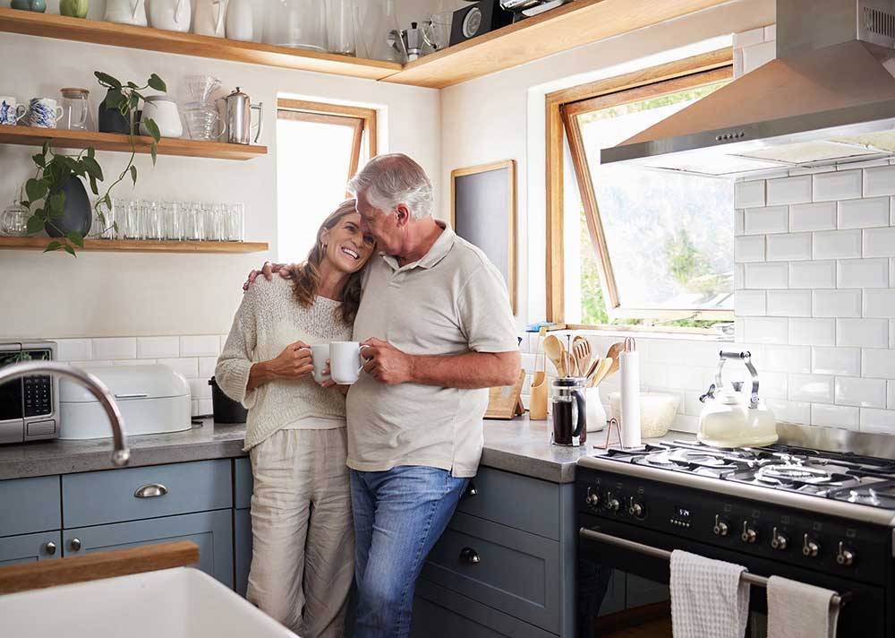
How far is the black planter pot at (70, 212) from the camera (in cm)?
325.6
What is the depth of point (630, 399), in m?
2.83
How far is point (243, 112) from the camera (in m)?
3.56
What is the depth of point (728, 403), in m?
2.75
